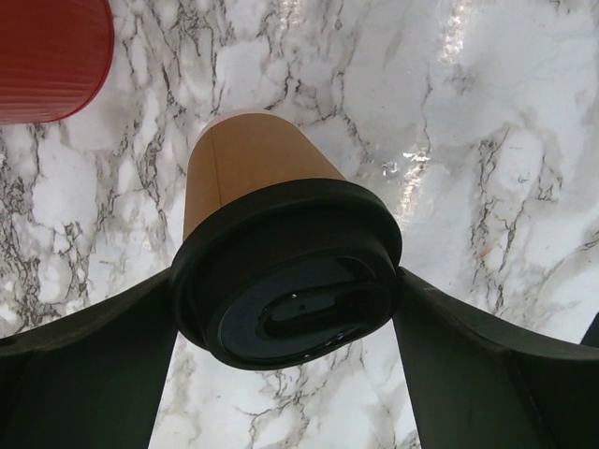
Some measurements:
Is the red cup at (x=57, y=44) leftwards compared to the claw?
Yes.
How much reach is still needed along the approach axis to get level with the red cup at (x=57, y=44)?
Close to 8.6 cm.
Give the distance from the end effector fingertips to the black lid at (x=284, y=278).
About 4.0 cm from the black lid at (x=284, y=278).
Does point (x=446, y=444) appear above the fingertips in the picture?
No.
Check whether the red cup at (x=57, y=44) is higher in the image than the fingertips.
Yes.
